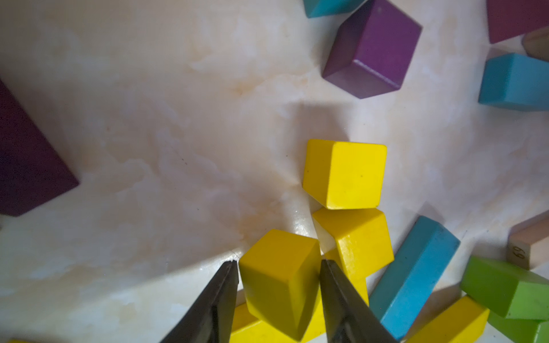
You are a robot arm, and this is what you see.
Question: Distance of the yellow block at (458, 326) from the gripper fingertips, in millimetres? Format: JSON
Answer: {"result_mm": 161}

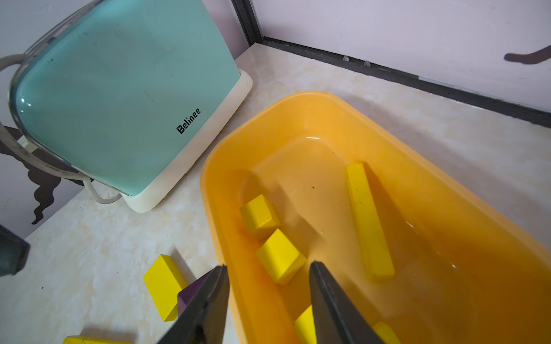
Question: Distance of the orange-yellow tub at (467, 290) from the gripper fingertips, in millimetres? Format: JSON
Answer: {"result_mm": 150}

